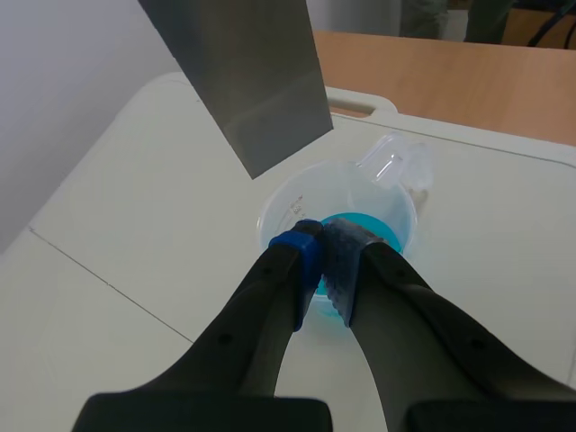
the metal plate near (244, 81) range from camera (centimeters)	13.1
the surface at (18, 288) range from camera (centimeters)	39.4
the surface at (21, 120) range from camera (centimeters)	51.2
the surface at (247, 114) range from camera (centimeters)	14.0
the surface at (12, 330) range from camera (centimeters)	36.9
